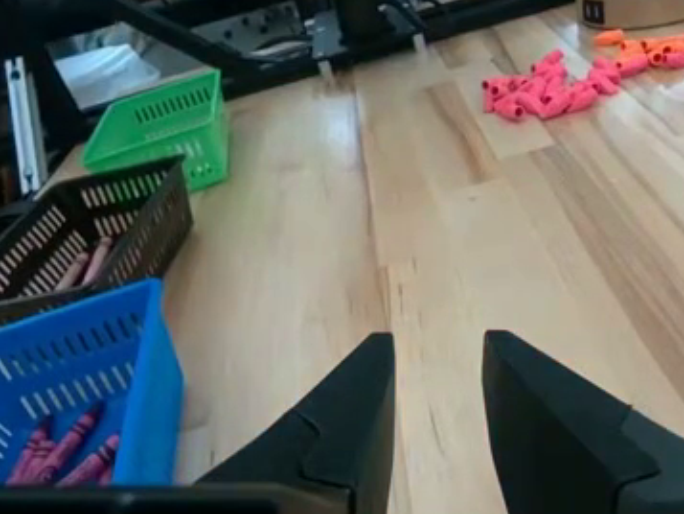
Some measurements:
the point at (207, 154) further from lens than the point at (570, 413) Answer: Yes.
the point at (558, 142) further from lens than the point at (426, 100) Answer: No.
the point at (407, 438) further from lens than the point at (71, 257) Answer: No.
camera to the point at (491, 198) distance pls Answer: Around 15.3 in.
